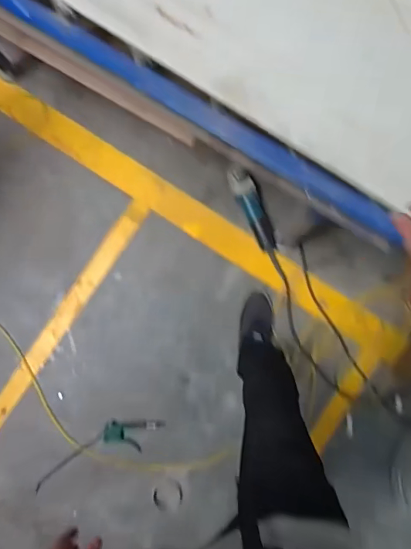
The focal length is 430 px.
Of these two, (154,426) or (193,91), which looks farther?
(154,426)

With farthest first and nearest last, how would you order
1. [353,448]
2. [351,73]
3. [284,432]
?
[353,448] → [351,73] → [284,432]

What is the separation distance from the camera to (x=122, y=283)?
1353 millimetres

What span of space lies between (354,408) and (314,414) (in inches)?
4.66

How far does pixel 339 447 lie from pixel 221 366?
1.409 ft

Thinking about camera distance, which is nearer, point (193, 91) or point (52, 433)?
point (193, 91)

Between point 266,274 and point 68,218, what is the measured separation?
25.69 inches

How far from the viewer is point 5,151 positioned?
140.8cm

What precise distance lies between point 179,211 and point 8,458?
36.37 inches

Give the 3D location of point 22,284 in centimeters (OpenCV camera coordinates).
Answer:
(-58.9, 3.1, 138.7)

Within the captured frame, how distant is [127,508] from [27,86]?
1377mm

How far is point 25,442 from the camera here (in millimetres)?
1317

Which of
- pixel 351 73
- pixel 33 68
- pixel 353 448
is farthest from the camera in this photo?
pixel 33 68

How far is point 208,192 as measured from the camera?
137.0cm

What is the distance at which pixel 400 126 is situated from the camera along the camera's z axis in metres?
0.817

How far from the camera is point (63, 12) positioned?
2.661 feet

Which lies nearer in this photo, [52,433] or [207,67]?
[207,67]

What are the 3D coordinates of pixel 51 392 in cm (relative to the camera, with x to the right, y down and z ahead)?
(-47.4, 36.3, 133.1)

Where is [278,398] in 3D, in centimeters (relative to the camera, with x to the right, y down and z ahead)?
(13.2, 22.5, 78.4)

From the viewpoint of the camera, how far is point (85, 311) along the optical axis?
136.2 centimetres

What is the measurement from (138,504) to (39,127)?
1223 mm

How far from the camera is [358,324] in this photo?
131.8 cm

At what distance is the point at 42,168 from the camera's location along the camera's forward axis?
4.571 feet
